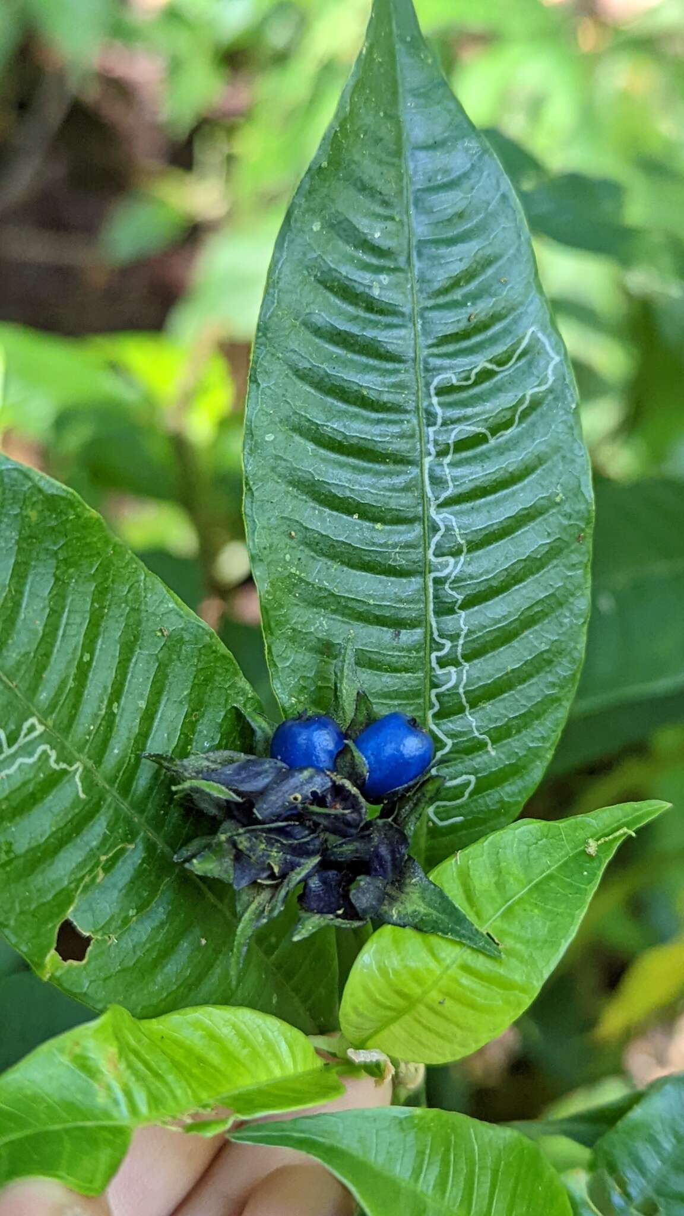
Tell me the distance from the viewpoint to the light green young leaf located at (504, 906). Roughly 19.3 cm.
For the blackened flower cluster, is its width over 2.5 cm? Yes.
Hey, how wide's the round blue fruit located at (393, 754)? Roughly 0.9 cm.
Give me the longest visible dimension of the light green young leaf located at (504, 906). Roughly 4.8 cm.
